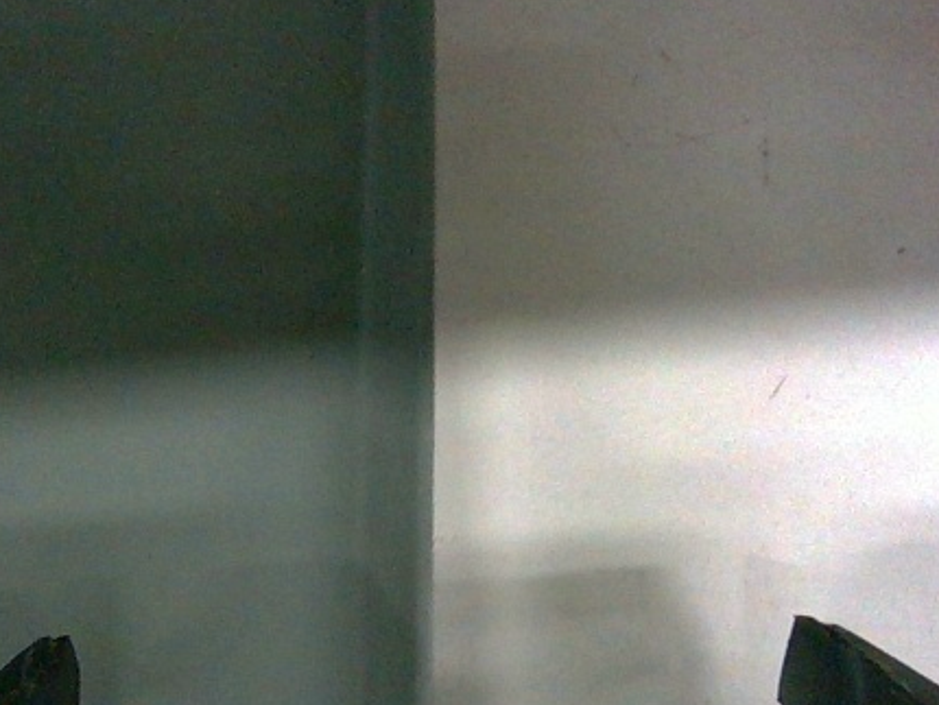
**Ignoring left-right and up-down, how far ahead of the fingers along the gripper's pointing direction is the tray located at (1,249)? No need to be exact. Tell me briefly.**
The tray located at (1,249) is 0.05 m ahead.

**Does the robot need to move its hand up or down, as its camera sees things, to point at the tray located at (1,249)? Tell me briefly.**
In the picture, up.

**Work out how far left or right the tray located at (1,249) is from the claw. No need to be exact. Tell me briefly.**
Probably 0.06 m to the left.

